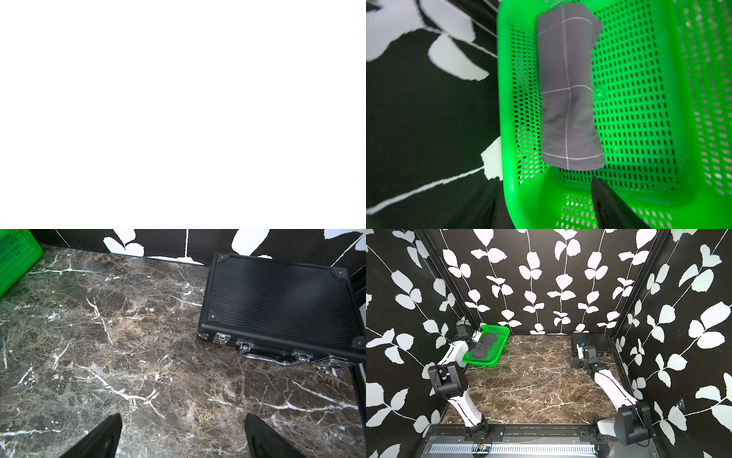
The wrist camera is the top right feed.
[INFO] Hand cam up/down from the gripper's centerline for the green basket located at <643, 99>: up
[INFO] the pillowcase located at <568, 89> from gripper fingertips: 5.1 inches
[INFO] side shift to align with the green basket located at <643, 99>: right by 5.5 inches
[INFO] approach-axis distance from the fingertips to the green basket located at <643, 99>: 4.3 inches
